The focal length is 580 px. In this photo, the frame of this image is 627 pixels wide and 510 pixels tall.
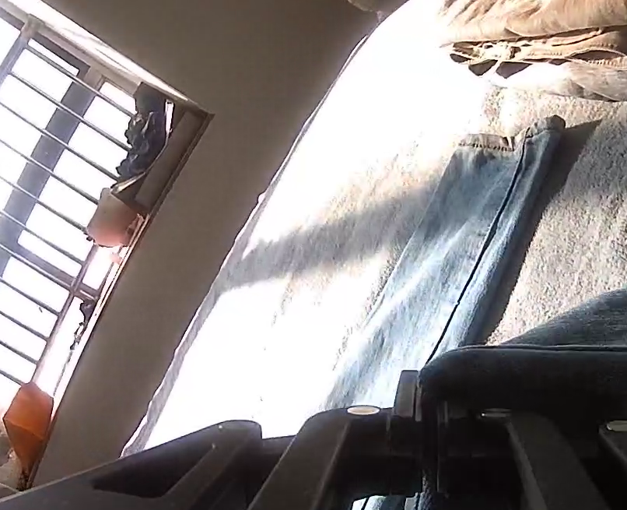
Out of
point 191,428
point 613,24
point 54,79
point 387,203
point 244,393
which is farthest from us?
point 54,79

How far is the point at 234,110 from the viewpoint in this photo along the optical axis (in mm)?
1699

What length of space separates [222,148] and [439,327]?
1.442m

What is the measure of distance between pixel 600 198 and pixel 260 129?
1495mm

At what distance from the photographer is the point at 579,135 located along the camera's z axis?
13.63 inches

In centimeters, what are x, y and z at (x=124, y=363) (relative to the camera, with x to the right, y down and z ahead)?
(-60.9, 33.6, 176.3)

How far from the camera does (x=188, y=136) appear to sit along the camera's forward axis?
1.808 metres

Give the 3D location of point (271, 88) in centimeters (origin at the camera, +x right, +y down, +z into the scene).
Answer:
(-13.6, -49.4, 169.8)

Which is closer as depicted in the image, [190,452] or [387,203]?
[190,452]

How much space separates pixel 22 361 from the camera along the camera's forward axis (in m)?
2.357

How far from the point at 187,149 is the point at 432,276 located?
1.532m

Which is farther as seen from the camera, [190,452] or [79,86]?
[79,86]

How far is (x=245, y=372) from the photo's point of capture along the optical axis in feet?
2.229

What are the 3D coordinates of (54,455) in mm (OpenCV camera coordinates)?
(-907, 659, 1754)

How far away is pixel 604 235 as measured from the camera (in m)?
0.285

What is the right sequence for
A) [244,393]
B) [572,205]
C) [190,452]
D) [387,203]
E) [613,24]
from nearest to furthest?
[190,452], [613,24], [572,205], [387,203], [244,393]

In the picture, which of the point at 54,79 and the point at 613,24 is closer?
the point at 613,24

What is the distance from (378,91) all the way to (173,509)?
0.767 metres

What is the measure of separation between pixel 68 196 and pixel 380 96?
6.334 feet

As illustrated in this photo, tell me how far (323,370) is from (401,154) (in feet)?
0.784

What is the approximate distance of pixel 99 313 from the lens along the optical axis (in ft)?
5.861

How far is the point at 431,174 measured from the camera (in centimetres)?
50.7

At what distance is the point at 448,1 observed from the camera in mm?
435
